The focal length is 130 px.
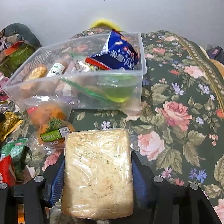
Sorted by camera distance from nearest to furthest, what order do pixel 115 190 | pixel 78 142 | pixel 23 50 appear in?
pixel 115 190, pixel 78 142, pixel 23 50

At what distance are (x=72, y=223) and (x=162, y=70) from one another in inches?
11.48

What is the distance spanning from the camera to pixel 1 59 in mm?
1021

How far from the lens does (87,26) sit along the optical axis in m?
1.192

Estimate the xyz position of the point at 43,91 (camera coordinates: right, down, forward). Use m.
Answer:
(-0.107, -0.034, 0.179)

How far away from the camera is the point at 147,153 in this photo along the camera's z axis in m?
0.140

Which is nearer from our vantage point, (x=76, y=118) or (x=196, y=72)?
(x=76, y=118)

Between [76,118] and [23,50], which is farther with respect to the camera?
[23,50]

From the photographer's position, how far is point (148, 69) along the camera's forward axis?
0.253m

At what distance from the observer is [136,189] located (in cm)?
7.9

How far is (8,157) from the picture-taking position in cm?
10.8

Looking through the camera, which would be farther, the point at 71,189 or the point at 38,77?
the point at 38,77

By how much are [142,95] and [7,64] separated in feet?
5.510

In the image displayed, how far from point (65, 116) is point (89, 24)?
141.5 centimetres

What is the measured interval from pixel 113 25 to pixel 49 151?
1.418m

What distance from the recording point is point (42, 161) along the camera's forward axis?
0.145m

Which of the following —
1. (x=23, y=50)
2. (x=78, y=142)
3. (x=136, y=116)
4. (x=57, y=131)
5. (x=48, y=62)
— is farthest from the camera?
(x=23, y=50)

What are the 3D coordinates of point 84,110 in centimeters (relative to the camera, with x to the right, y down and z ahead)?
(-4.4, -0.2, 19.9)

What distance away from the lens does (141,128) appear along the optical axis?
162 mm

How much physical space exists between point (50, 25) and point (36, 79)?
1.549 meters

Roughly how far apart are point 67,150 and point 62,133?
0.048m

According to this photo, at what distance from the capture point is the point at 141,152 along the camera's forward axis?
0.463 ft

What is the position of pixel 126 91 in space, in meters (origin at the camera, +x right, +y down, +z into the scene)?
(0.019, -0.026, 0.160)
